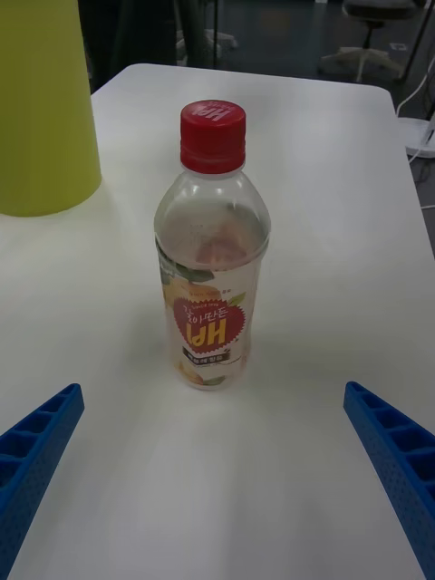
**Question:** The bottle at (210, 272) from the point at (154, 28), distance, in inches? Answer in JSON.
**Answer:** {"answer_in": 55.0}

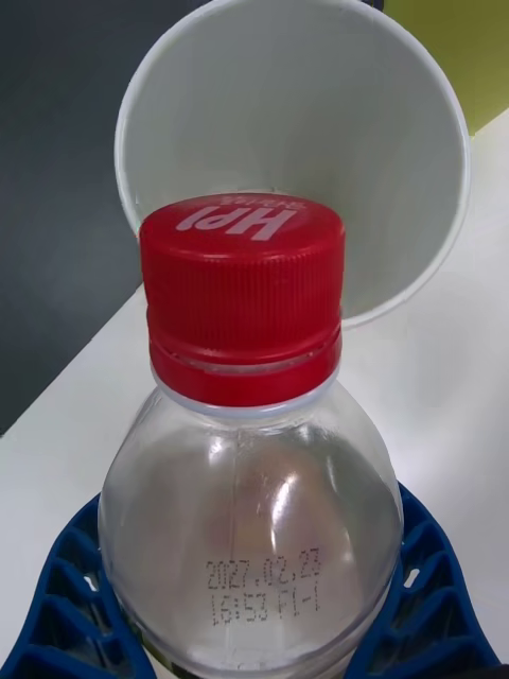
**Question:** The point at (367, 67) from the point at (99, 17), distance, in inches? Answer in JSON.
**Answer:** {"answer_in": 48.8}

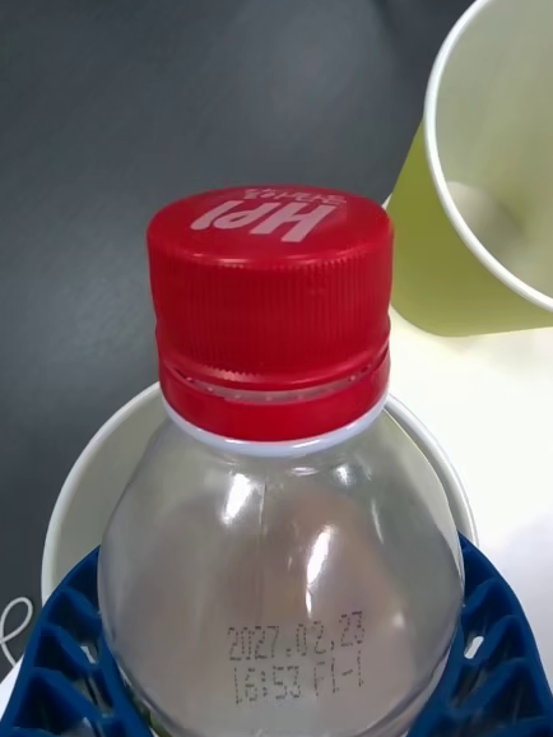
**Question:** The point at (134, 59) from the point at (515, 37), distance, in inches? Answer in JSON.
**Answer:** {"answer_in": 15.7}

